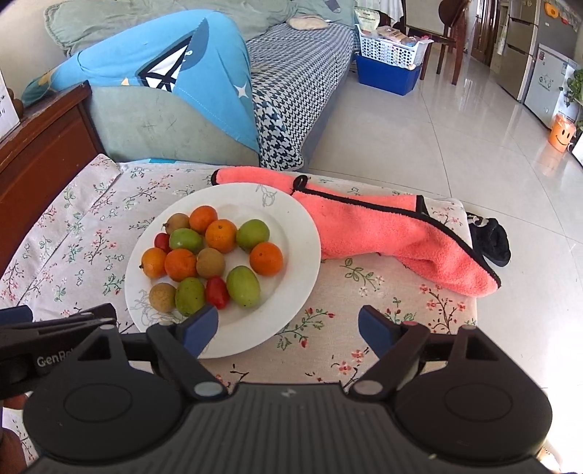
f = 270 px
Operator: How broad is the small round orange tangerine at column 221, row 232 in m? A rough figure will do.
Robot: 0.03 m
Operator: Need depth of the white plate at column 243, row 328 from the camera. In m, please. A rough figure will do.
Robot: 0.22 m
Operator: Could you estimate how far the pink fleece cloth at column 395, row 226 is from the camera in m? A rough figure will do.
Robot: 0.24 m
